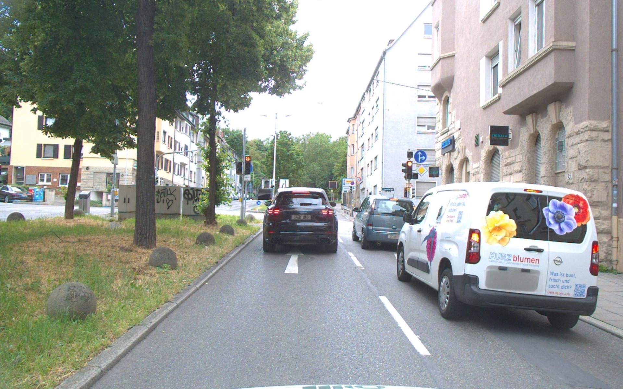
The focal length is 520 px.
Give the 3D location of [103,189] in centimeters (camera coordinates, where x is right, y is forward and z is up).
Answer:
(-2228, 5474, 17)

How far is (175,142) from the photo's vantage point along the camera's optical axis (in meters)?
71.9

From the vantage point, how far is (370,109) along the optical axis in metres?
57.5

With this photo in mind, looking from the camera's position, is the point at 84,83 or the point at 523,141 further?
the point at 523,141

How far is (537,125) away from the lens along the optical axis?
50.7 feet

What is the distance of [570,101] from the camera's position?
44.1 feet

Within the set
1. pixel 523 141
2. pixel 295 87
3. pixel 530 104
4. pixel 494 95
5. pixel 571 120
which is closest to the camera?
pixel 571 120

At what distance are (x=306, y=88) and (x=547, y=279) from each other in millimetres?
12839

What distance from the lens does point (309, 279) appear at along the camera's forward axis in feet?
31.1

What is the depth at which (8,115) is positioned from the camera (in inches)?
462

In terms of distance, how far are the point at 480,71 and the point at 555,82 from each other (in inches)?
306

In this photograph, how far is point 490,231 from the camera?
20.6ft

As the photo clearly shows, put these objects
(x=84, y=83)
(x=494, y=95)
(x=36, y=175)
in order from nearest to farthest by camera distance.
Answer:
(x=84, y=83) < (x=494, y=95) < (x=36, y=175)

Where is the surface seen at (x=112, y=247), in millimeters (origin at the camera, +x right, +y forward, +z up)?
(-4043, 10400, -1062)

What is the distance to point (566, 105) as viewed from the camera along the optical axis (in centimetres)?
1367

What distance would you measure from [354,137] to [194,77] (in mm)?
58446

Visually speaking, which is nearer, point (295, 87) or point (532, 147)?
point (532, 147)

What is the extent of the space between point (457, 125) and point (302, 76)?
8.62 m

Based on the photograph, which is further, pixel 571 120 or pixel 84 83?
pixel 571 120

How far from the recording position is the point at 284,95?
59.4 feet

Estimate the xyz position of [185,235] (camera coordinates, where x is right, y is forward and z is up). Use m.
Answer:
(-3.58, 14.25, -1.15)

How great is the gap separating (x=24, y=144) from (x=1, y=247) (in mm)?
55898

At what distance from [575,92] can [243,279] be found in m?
9.54
